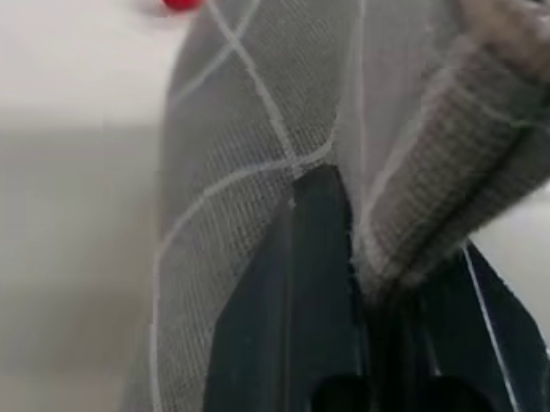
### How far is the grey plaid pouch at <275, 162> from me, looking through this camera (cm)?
10.6 centimetres

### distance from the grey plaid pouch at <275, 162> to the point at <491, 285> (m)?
0.048 metres

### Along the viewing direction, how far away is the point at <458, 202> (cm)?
6.0 centimetres

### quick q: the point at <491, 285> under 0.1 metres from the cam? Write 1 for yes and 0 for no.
1

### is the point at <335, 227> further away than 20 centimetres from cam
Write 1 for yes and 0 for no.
0

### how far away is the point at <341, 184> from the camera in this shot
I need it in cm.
8.1 centimetres

